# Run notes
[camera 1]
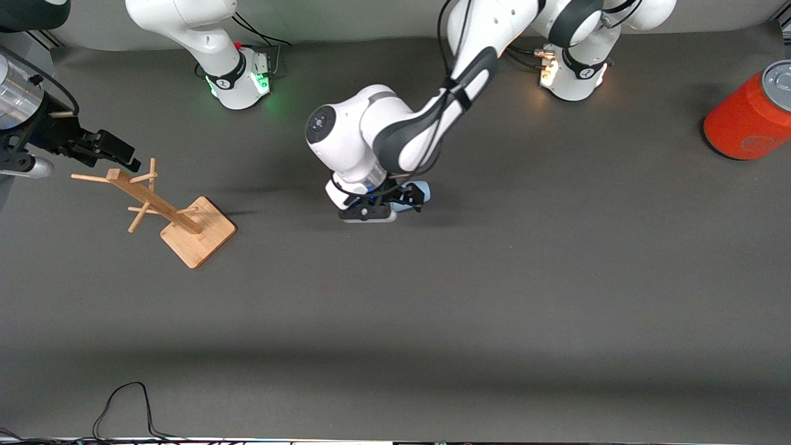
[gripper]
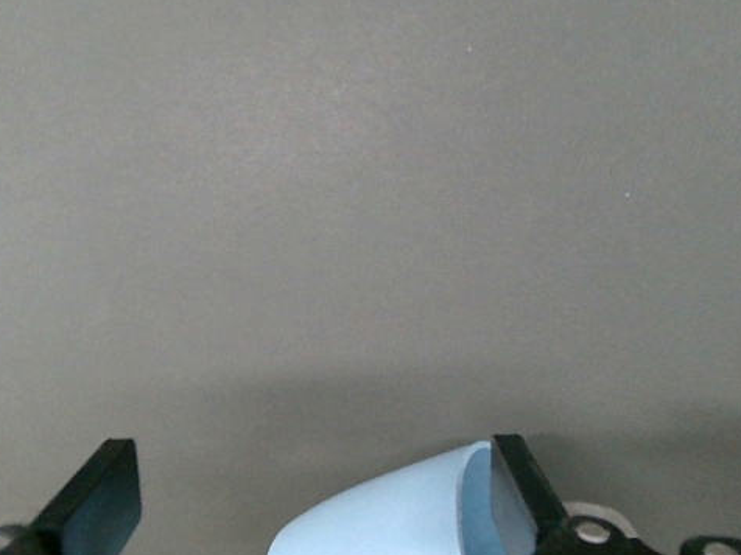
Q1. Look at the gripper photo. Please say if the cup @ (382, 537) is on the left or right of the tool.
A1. right

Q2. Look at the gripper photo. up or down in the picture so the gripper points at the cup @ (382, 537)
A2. down

